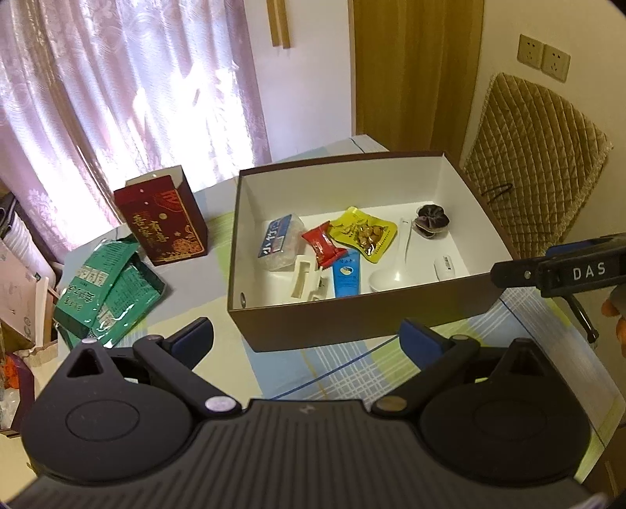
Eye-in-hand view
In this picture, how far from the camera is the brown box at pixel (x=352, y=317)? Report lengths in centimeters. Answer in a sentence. It's 30.6 cm away.
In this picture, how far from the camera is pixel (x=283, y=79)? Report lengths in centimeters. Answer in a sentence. It's 94.2 cm away.
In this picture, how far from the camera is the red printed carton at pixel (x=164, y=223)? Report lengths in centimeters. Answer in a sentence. It's 40.4 cm away.
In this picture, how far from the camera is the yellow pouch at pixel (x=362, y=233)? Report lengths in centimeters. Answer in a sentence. It's 45.9 cm away.
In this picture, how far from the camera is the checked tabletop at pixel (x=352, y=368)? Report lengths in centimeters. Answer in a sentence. It's 34.2 cm away.
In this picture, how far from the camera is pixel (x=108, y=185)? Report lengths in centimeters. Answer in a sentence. It's 117.1 cm away.
